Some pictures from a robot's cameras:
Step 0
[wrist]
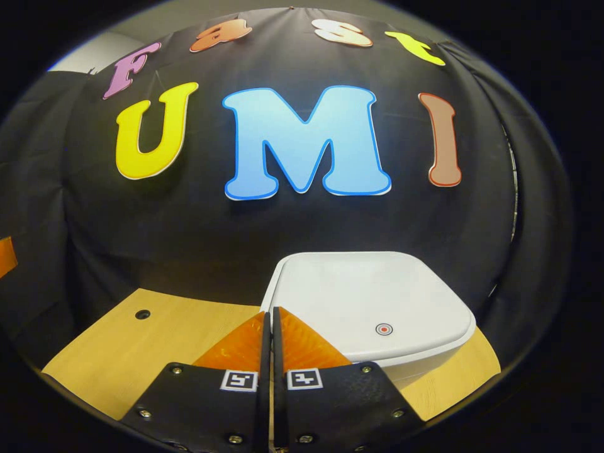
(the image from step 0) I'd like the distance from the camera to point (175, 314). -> Approx. 0.478 meters.
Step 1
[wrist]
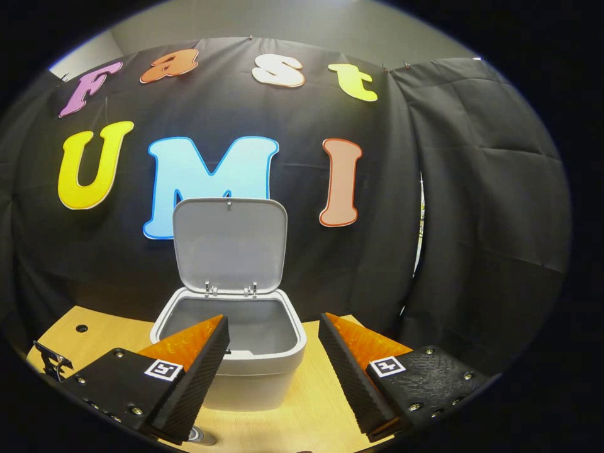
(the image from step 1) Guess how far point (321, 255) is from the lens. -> Approx. 0.656 meters.
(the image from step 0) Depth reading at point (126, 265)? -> Approx. 0.484 meters.
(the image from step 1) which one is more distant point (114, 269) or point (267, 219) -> Point (114, 269).
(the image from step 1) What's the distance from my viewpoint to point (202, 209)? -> Approx. 0.300 meters.
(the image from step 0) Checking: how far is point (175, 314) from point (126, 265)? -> Approx. 0.271 meters.
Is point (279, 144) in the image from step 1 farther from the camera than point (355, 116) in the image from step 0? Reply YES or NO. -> YES.
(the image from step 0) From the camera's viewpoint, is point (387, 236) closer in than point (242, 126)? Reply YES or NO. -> NO.
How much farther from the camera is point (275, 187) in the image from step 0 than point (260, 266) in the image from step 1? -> 0.079 meters.
